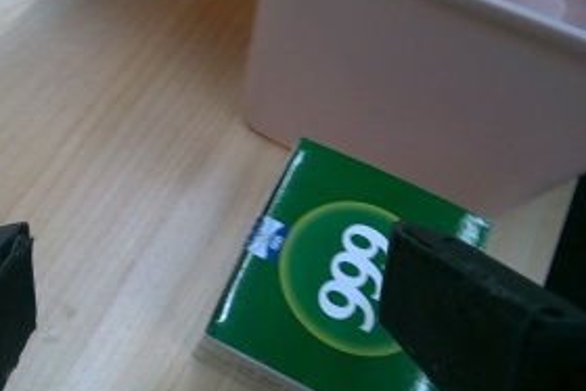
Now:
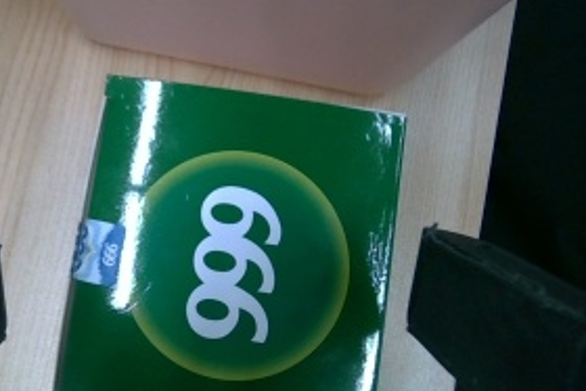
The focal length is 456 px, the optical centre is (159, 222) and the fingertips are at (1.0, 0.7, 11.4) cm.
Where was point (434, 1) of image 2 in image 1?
[517, 162]
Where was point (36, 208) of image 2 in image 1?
[175, 223]
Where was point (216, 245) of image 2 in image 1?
[349, 258]
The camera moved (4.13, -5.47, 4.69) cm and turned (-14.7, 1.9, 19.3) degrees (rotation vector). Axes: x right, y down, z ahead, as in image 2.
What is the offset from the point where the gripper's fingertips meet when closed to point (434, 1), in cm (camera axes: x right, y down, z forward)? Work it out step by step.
In image 1: (517, 162)
Lens distortion: small
Without the rotation = (517, 162) rotated by (14.7, -1.9, -19.3) degrees = (466, -85)
Shift in y = -85 - 1 = -86 px
Pixels from centre = -85 - 222 = -307 px
Depth = (focal length * move down - pixels from centre * move ahead) / shift = (456 * (-5.47) - (-307) * 4.69) / (-86) = (-2494.32 - (-1439.83)) / (-86) = -1054.49 / (-86) = 12.3 cm
Right of the camera = (x - centre x) * depth / focal length = (434 - 159) * 12.3 / 456 = 7.4 cm
Down from the camera = (y - centre y) * depth / focal length = (1 - 222) * 12.3 / 456 = -6.0 cm
Offset = (right, down, depth) - fingertips = (7.4, -6.0, 12.3) - (1.0, 0.7, 11.4) = (6.4, -6.7, 0.9) cm
Between the fingers? no
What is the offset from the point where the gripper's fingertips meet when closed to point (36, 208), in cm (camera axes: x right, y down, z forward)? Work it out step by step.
In image 1: (175, 223)
Lens distortion: small
Without the rotation = (175, 223) rotated by (14.7, -1.9, -19.3) degrees = (140, 103)
Shift in y = 103 - 208 = -105 px
Pixels from centre = 103 - 222 = -119 px
Depth = (focal length * move down - pixels from centre * move ahead) / shift = (456 * (-5.47) - (-119) * 4.69) / (-105) = (-2494.32 - (-558.11)) / (-105) = -1936.21 / (-105) = 18.4 cm
Right of the camera = (x - centre x) * depth / focal length = (36 - 159) * 18.4 / 456 = -5.0 cm
Down from the camera = (y - centre y) * depth / focal length = (208 - 222) * 18.4 / 456 = -0.6 cm
Offset = (right, down, depth) - fingertips = (-5.0, -0.6, 18.4) - (1.0, 0.7, 11.4) = (-6.0, -1.3, 7.0) cm
Between the fingers? no
